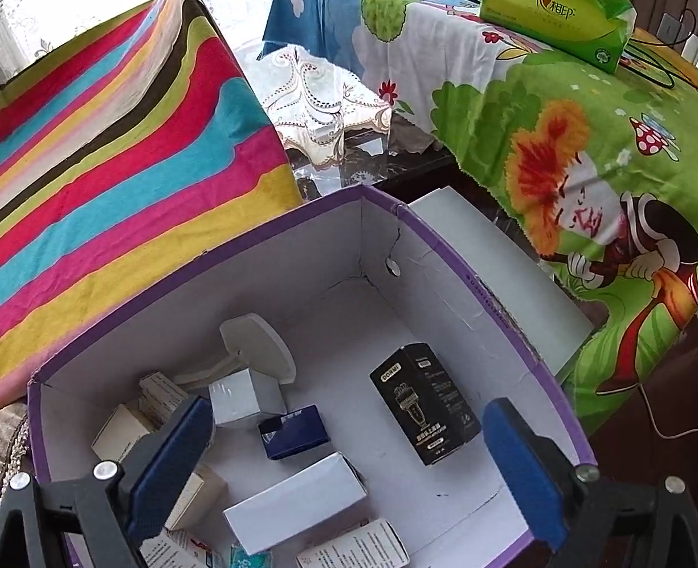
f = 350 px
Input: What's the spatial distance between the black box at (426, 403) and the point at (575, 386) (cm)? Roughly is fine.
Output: 14 centimeters
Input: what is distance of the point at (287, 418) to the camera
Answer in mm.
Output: 250 millimeters
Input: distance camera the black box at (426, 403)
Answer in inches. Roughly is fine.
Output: 9 inches
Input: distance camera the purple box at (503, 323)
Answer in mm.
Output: 189 millimeters
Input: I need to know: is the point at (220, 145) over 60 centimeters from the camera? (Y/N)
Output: N
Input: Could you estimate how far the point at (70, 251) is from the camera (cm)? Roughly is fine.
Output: 25 centimeters
